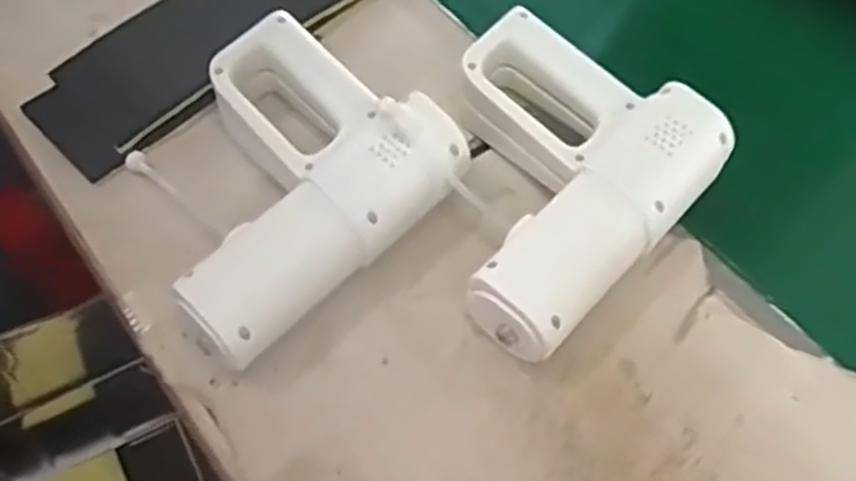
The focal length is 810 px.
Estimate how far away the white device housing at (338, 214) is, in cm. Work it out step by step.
Opposite edges: (187, 331), (439, 106)
Real size ≈ 22.7 cm
Apparent size = √((439 − 187)² + (331 − 106)²) = 338 px
Depth = focal length × real size ÷ apparent size = 810 × 22.7 ÷ 338 = 54.4 cm
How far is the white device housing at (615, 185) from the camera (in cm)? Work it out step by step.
Opposite edges: (530, 11), (530, 363)
Real size ≈ 23.9 cm
Apparent size = 363 − 11 = 352 px
Depth = focal length × real size ÷ apparent size = 810 × 23.9 ÷ 352 = 55.0 cm
